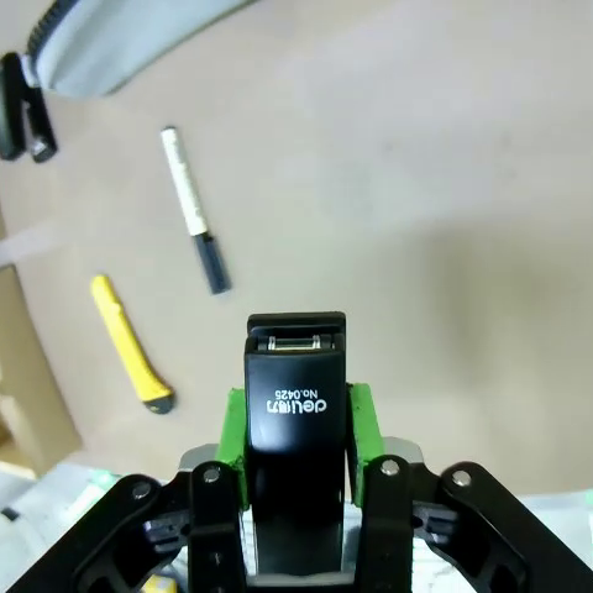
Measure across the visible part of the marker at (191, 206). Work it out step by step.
Actual size ≈ 13.7 cm
Opposite edges: (164, 129), (221, 291)
Size in pixels = √((221 − 164)² + (291 − 129)²) = 172 px
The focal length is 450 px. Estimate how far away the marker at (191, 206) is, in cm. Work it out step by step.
Depth = focal length × actual size ÷ size in pixels = 450 × 13.7 ÷ 172 = 35.8 cm
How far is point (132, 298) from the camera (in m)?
0.402
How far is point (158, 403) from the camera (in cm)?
41.6
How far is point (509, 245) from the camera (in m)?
0.267
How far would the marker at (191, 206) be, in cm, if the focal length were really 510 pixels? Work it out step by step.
Depth = focal length × actual size ÷ size in pixels = 510 × 13.7 ÷ 172 = 40.6 cm
